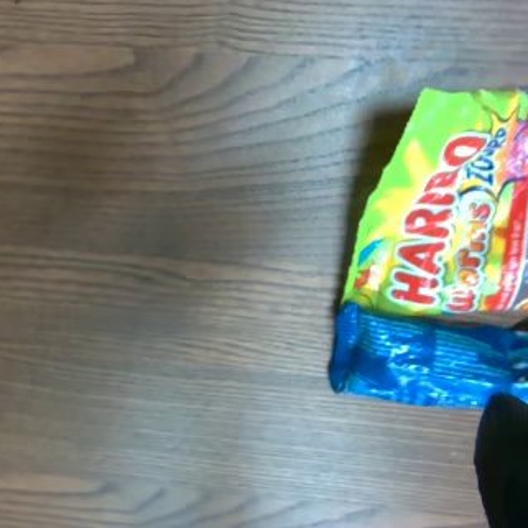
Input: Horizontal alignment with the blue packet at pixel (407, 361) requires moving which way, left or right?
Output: right
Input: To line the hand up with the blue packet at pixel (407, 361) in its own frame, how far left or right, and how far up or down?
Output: 4.8 inches to the right / 4.8 inches down
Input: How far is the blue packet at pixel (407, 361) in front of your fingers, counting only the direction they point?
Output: 6.5 inches
